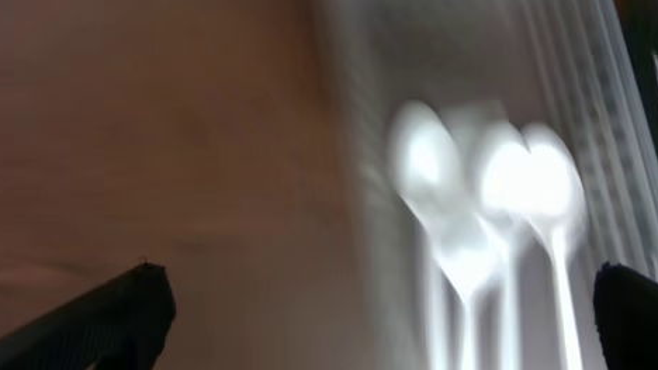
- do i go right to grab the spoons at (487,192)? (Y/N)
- Y
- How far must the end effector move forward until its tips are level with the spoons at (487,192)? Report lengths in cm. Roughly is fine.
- 17 cm
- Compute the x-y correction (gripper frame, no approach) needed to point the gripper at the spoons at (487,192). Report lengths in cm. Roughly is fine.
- right 7 cm; down 9 cm
